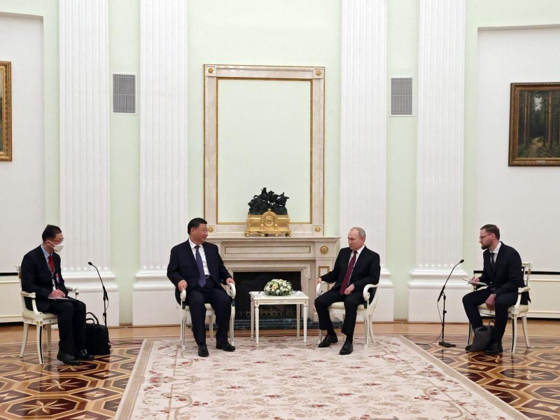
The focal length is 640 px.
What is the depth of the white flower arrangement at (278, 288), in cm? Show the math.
Opposite edges: (263, 287), (292, 287)
Physical size ≈ 35.5 cm
Size in pixels = 292 - 263 = 29 px
Distance from the camera = focal length * physical size / size in pixels = 640 * 35.5 / 29 = 783.4 cm
